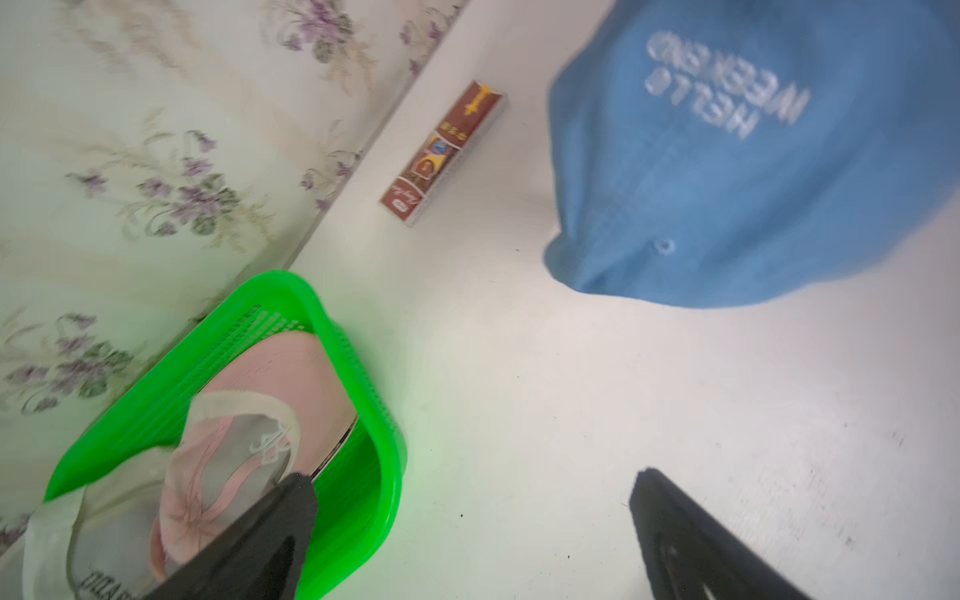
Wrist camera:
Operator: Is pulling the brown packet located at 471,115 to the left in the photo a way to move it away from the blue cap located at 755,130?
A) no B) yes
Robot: B
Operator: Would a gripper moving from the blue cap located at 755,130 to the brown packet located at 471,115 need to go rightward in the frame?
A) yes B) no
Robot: B
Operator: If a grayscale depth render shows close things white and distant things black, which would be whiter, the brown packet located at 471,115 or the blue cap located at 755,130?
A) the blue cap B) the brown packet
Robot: A
